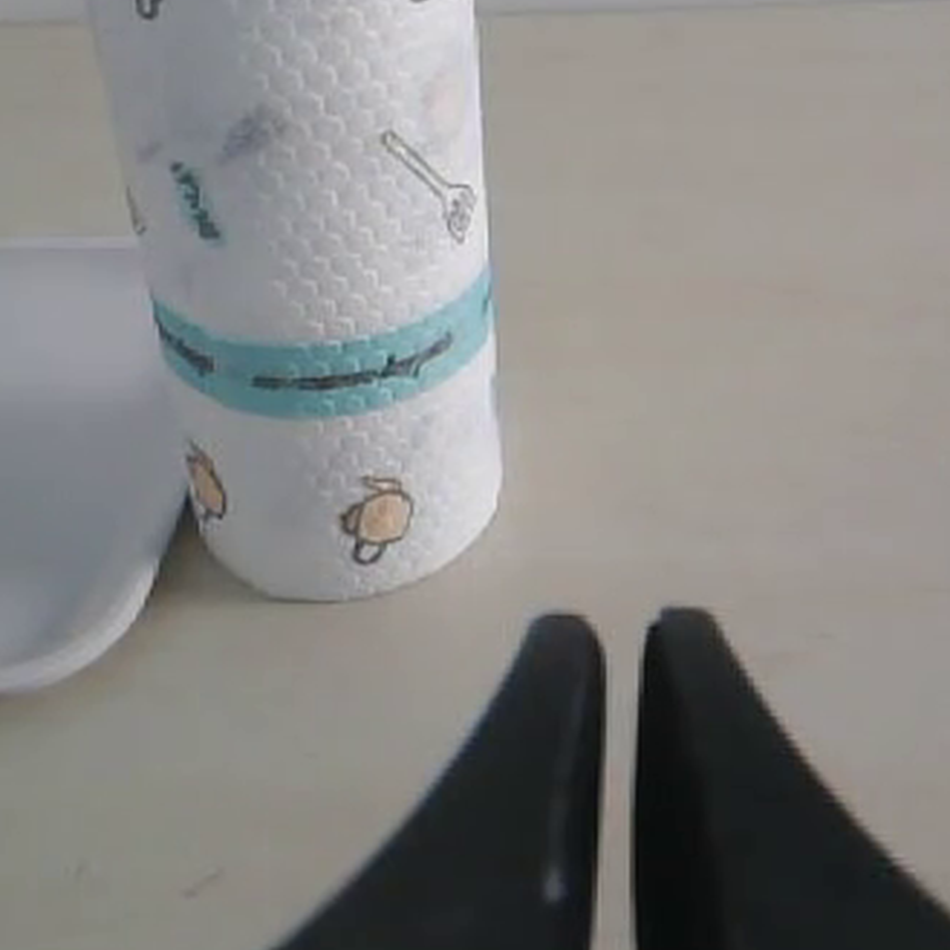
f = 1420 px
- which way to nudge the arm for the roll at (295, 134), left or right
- left
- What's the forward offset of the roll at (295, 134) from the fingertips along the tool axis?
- approx. 19.1 cm
